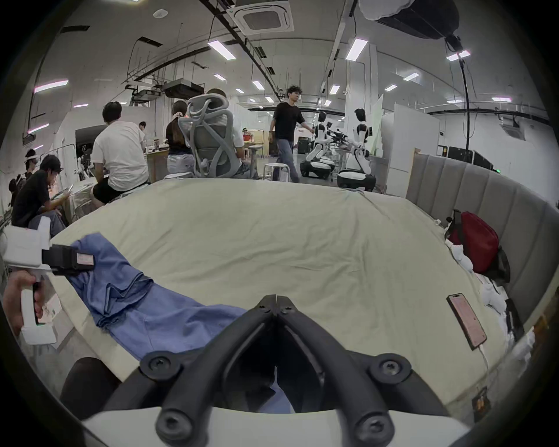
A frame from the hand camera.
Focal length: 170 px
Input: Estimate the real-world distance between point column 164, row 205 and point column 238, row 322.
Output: 79.6 cm
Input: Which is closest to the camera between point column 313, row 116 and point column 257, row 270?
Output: Point column 257, row 270
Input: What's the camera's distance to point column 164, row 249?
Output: 37.7 cm
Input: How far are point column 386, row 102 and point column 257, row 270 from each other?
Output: 749.7 cm
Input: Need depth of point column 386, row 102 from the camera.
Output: 440.8 cm
